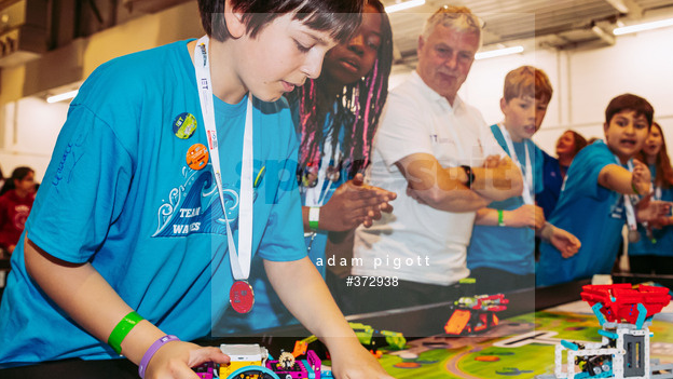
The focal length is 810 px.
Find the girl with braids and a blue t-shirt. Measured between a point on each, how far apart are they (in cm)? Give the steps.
Girl with braids: at (333, 154), depth ≈ 143.4 cm
Blue t-shirt: at (150, 205), depth ≈ 113.5 cm
Offset in the image plane ≈ 25.6 cm
Depth offset = 143.4 - 113.5 = 29.9 cm
Distance = √(offset in the image plane² + depth offset²) = √(25.6² + 29.9²) = 39.4 cm
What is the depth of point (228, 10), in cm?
111.7
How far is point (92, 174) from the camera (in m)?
1.032
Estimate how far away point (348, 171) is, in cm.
146.6
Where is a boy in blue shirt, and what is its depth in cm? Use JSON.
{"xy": [193, 178], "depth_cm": 117.2}
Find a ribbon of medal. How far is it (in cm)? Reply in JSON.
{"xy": [246, 181], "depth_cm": 122.9}
